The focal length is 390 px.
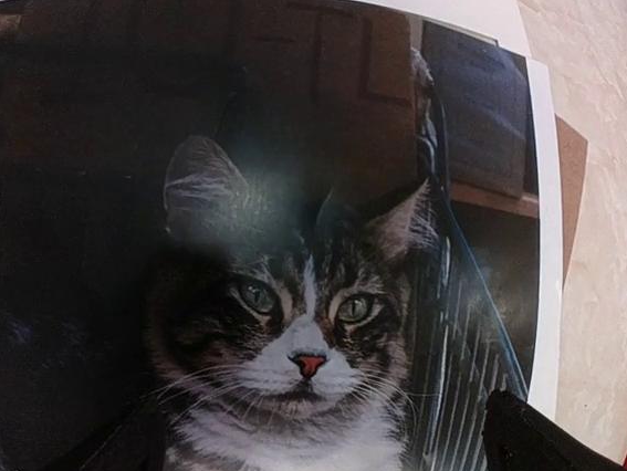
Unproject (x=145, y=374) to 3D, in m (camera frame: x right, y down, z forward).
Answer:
(-0.056, 0.047, 0.117)

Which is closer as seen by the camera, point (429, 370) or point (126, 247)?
point (126, 247)

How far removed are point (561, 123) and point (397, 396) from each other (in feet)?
0.522

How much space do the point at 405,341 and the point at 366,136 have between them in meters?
0.078

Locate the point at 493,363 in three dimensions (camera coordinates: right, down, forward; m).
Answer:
(0.076, 0.054, 0.148)

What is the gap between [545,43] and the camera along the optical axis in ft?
0.593

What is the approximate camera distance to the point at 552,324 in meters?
0.161

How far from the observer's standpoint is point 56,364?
10.9 centimetres

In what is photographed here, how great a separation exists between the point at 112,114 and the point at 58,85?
27mm

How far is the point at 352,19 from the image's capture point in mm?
146

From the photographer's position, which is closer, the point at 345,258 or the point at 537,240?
the point at 345,258

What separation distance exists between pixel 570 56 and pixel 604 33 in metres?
0.069

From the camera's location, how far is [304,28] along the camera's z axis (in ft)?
0.460

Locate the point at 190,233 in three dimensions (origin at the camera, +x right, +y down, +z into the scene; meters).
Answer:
(-0.040, 0.000, 0.125)

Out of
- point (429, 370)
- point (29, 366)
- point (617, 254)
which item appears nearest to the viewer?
point (29, 366)

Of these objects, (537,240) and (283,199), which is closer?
(283,199)

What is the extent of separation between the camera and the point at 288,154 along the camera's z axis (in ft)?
0.442

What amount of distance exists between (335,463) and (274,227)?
9.1 cm

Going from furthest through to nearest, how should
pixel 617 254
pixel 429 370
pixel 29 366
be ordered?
pixel 617 254 → pixel 429 370 → pixel 29 366

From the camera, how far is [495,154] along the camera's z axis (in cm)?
15.7

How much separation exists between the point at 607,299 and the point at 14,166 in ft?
0.951

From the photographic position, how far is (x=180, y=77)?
0.127 m

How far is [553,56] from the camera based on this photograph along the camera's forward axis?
0.181 meters
